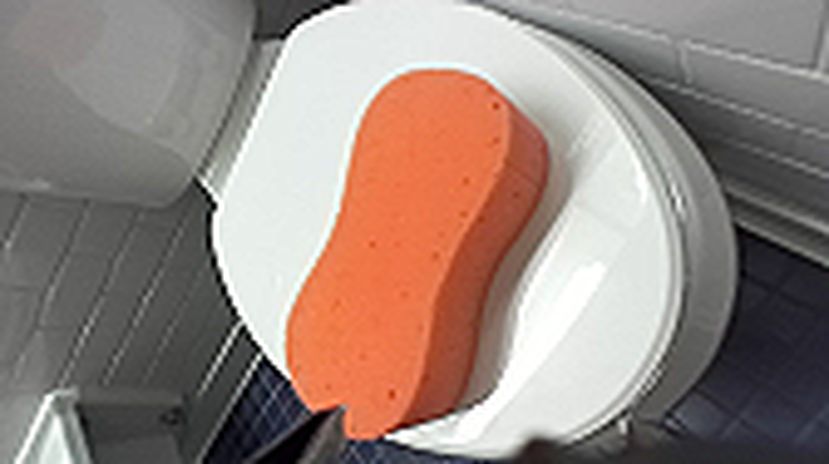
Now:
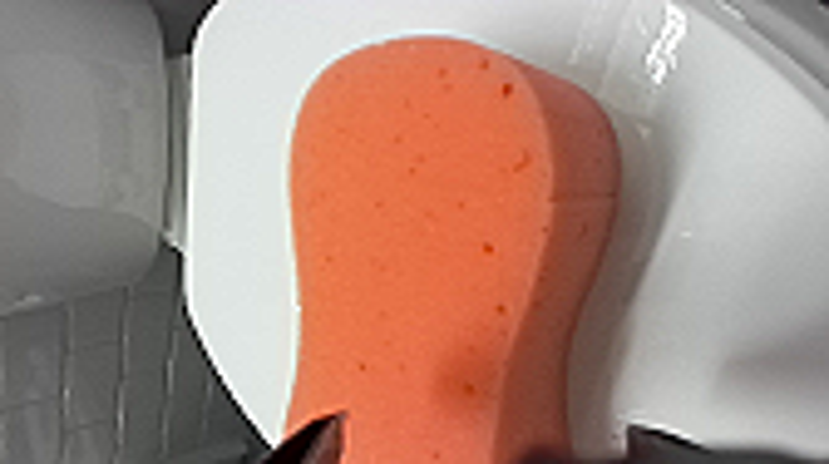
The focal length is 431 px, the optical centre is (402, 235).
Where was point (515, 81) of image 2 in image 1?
[502, 104]
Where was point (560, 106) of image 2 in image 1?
[519, 122]
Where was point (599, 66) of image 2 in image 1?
[551, 118]
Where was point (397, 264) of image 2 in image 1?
[412, 186]
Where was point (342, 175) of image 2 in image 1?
[393, 133]
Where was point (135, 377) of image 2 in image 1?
[113, 297]
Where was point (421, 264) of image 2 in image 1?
[426, 187]
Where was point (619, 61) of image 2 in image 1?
[561, 118]
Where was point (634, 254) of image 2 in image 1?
[543, 224]
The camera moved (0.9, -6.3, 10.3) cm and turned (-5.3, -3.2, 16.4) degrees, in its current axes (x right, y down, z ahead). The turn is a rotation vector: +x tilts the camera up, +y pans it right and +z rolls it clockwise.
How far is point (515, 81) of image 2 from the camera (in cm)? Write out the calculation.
Same point in image 1: (502, 104)
Lens distortion: small
Without the rotation = (502, 104) rotated by (5.3, 3.2, -16.4) degrees = (482, 30)
Disparity in y = 30 - 81 = -51 px
Pixels from centre = 30 - 235 = -205 px
Depth = (focal length × move down - pixels from centre × move ahead) / disparity = (431 × (-6.3) - (-205) × 10.3) / (-51) = (-2715.3 - (-2111.5)) / (-51) = -603.8 / (-51) = 11.8 cm
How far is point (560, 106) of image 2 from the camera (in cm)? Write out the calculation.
Same point in image 1: (519, 122)
Lens distortion: small
Without the rotation = (519, 122) rotated by (5.3, 3.2, -16.4) degrees = (505, 43)
Disparity in y = 43 - 106 = -63 px
Pixels from centre = 43 - 235 = -192 px
Depth = (focal length × move down - pixels from centre × move ahead) / disparity = (431 × (-6.3) - (-192) × 10.3) / (-63) = (-2715.3 - (-1977.6)) / (-63) = -737.7 / (-63) = 11.7 cm
